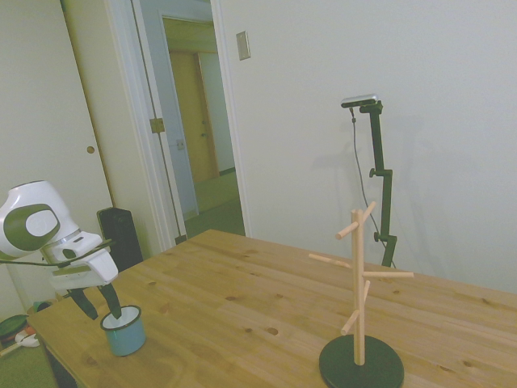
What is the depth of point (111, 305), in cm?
72.3
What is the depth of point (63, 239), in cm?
67.6
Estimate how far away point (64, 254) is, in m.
0.667
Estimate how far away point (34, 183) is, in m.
0.652
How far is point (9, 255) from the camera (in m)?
0.582
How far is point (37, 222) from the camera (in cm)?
59.9
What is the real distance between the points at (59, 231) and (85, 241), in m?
0.055
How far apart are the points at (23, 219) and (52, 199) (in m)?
0.101
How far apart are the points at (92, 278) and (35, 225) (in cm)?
16.8
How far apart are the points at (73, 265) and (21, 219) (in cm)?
17.2
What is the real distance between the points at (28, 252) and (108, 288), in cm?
18.7
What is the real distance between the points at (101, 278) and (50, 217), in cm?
16.3
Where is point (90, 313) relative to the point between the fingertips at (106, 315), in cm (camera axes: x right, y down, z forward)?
-4.3, -0.3, 0.8
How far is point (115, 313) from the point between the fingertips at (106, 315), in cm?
5.1
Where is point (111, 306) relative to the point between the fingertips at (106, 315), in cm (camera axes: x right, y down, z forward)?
3.2, -3.5, -3.9
